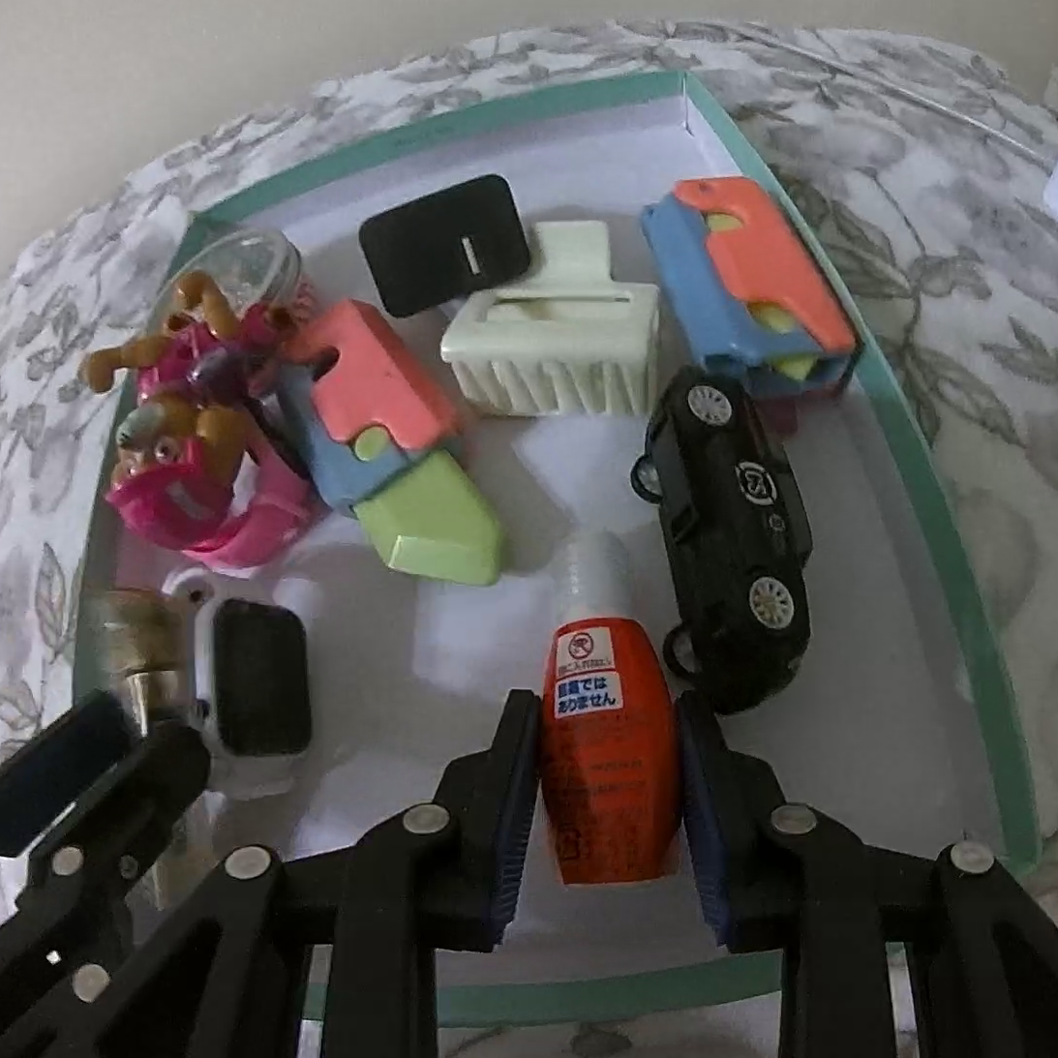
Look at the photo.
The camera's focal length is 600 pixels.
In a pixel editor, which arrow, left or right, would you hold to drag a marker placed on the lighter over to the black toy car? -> right
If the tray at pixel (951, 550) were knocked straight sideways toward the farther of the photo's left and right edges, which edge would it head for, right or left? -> left
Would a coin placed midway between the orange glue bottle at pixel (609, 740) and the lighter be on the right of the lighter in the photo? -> yes
